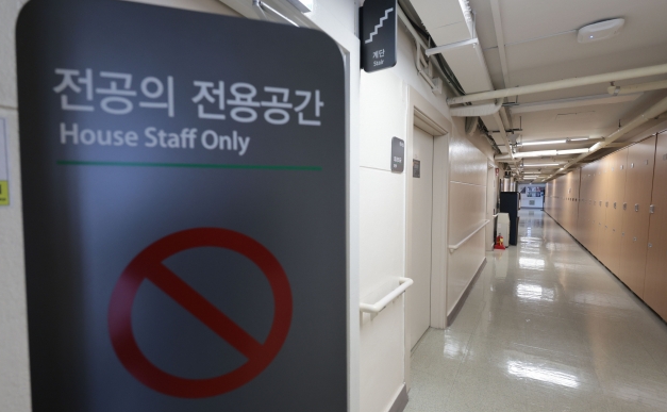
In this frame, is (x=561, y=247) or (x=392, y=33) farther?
(x=561, y=247)

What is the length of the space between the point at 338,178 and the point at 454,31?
197cm

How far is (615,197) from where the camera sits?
6.05m

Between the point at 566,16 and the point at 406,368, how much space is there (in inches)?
122

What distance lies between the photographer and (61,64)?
55cm

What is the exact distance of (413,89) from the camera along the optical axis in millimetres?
2431

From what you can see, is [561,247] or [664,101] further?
[561,247]

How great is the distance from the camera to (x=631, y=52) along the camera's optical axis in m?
2.84

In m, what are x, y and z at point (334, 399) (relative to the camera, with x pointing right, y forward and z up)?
(0.00, 0.80, -0.54)

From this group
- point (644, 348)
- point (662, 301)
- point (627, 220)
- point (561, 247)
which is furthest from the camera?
point (561, 247)

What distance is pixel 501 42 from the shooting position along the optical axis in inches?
101

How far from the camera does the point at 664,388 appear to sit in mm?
2523

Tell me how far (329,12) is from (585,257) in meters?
9.44

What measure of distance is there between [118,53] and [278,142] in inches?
13.9

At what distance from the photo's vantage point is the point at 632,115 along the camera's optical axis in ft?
16.2

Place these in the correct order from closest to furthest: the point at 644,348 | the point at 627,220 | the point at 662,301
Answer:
the point at 644,348
the point at 662,301
the point at 627,220

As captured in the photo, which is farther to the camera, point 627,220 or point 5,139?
point 627,220

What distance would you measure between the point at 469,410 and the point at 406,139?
7.22 ft

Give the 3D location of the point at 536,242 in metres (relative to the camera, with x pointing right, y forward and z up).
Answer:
(6.81, 9.66, -1.21)

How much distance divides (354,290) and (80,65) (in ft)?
4.55

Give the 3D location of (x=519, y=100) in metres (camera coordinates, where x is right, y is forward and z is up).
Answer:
(2.72, 4.21, 1.54)

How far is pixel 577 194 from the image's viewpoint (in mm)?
10746

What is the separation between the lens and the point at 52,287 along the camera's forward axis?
55cm
